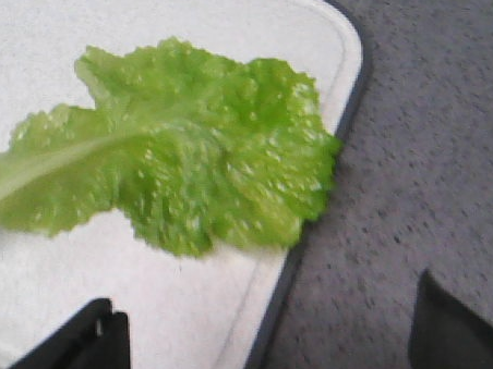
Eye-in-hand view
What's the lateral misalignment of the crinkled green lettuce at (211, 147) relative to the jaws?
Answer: The lateral move that lines the hand up with the crinkled green lettuce is 0.024 m left.
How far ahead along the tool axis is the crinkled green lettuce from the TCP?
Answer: In the gripper's forward direction, the gap from the tips to the crinkled green lettuce measures 0.123 m.
